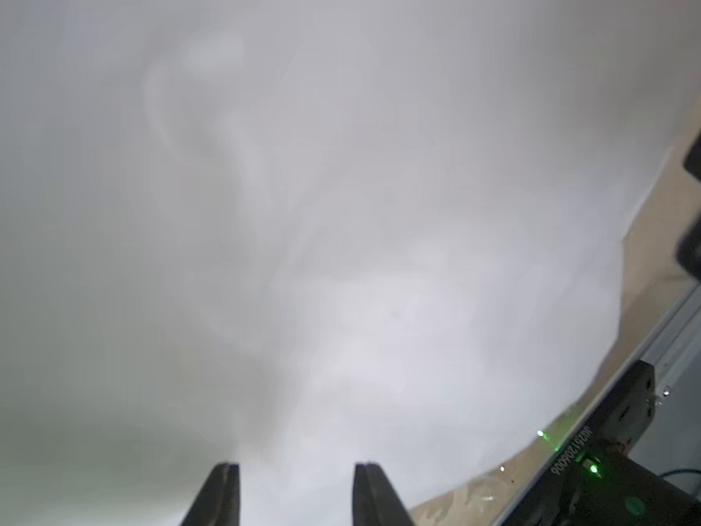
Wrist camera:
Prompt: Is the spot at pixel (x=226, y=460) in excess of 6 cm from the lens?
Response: yes

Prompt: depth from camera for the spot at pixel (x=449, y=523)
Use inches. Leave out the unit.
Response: 10.1

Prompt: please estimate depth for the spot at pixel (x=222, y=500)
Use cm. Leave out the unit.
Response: 8.0

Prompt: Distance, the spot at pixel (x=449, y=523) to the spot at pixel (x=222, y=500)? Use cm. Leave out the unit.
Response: 22.0

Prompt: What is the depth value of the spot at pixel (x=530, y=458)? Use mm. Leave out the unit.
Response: 296

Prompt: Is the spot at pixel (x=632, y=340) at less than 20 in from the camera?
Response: yes

